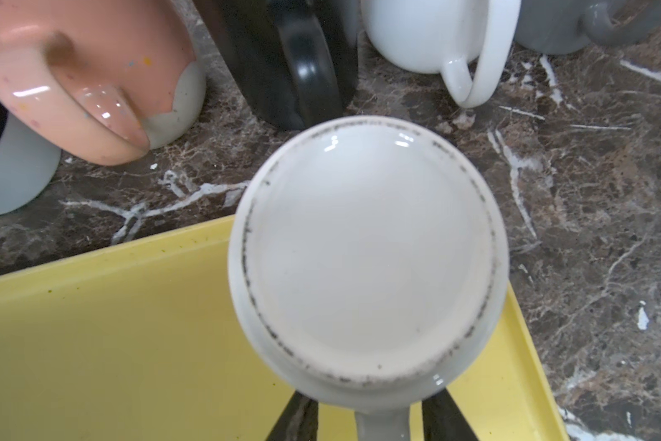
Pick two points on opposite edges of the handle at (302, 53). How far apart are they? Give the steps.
True size ≈ 1.6 cm
Endpoints: (286, 59), (327, 46)
Size in pixels = √((327 − 286)² + (59 − 46)²) = 43 px
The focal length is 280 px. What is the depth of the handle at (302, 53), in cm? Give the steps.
Distance = focal length × true size / size in pixels = 280 × 1.6 / 43 = 10.4 cm
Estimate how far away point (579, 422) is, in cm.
14.1
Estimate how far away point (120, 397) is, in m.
0.140
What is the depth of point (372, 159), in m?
0.074
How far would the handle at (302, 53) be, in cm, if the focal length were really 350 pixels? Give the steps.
Distance = focal length × true size / size in pixels = 350 × 1.6 / 43 = 13.0 cm
